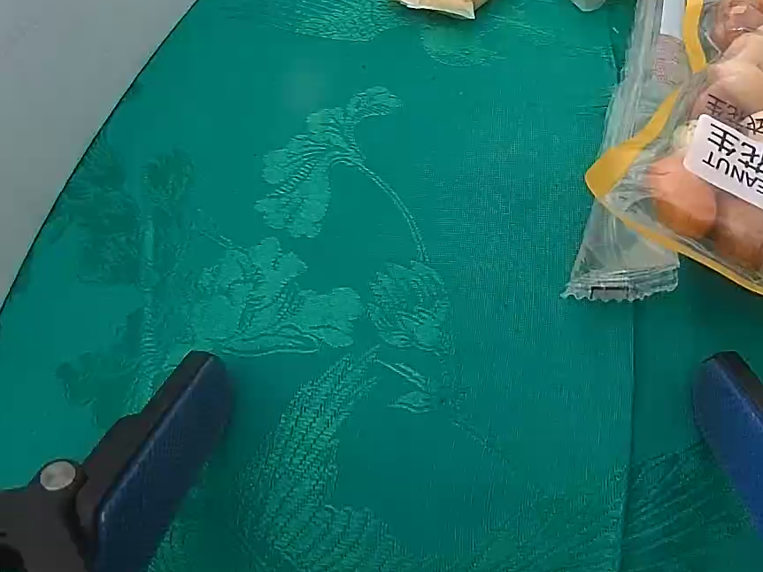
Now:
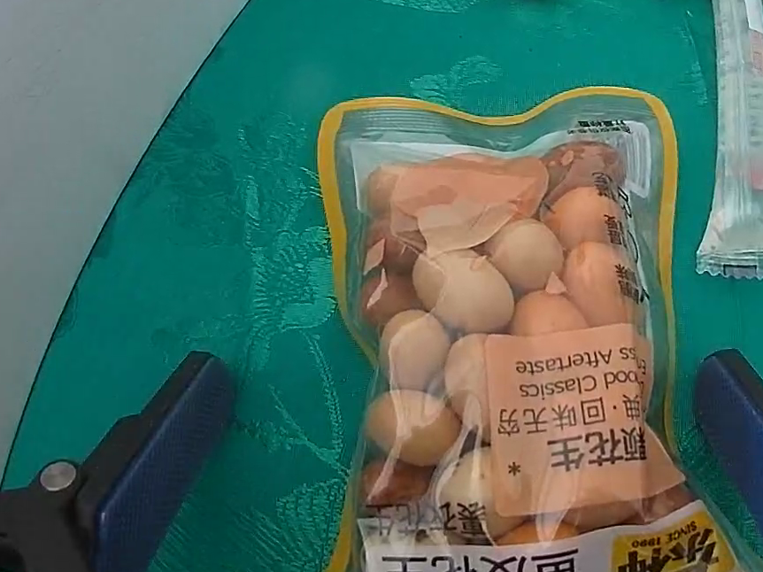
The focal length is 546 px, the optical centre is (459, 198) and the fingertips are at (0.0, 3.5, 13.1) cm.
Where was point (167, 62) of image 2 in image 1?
[86, 97]
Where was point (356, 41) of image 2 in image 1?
[260, 75]
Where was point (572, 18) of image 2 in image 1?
[484, 41]
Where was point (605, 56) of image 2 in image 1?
[512, 81]
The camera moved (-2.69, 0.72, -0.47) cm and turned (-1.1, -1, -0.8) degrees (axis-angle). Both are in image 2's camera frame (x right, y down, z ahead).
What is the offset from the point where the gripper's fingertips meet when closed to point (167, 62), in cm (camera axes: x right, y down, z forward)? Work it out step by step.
In image 1: (86, 97)
Lens distortion: too large to triangulate
Estimated depth ≈ 14.7 cm
Right of the camera ≈ -9.0 cm
Down from the camera ≈ -4.2 cm
From the fingertips = (right, down, depth) - fingertips = (-9.0, -4.2, 14.7) - (0.0, 3.5, 13.1) = (-9.0, -7.7, 1.6) cm
Between the fingers? no
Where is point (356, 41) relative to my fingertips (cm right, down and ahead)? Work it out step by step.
In image 1: (260, 75)
Lens distortion: too large to triangulate
Estimated depth ≈ 17.1 cm
Right of the camera ≈ -3.4 cm
Down from the camera ≈ -5.2 cm
From the fingertips = (right, down, depth) - fingertips = (-3.4, -5.2, 17.1) - (0.0, 3.5, 13.1) = (-3.4, -8.7, 4.0) cm
Between the fingers? no
